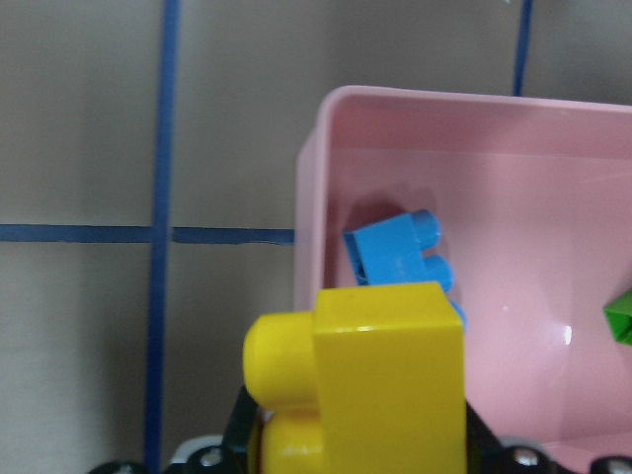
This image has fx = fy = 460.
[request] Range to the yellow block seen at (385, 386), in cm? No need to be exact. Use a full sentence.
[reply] From where the picture was taken, the yellow block seen at (385, 386) is about 12 cm away.
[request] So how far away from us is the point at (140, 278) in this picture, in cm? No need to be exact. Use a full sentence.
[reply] The distance between the lens and the point at (140, 278) is 29 cm.
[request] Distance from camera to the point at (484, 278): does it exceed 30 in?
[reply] No.
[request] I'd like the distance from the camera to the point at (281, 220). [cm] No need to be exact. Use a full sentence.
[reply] Looking through the camera, the point at (281, 220) is about 31 cm away.
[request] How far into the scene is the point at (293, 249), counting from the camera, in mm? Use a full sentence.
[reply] The range from the camera to the point at (293, 249) is 308 mm.
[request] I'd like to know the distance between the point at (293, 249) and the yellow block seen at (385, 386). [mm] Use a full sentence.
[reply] Measured in 3D, the distance from the point at (293, 249) to the yellow block seen at (385, 386) is 193 mm.
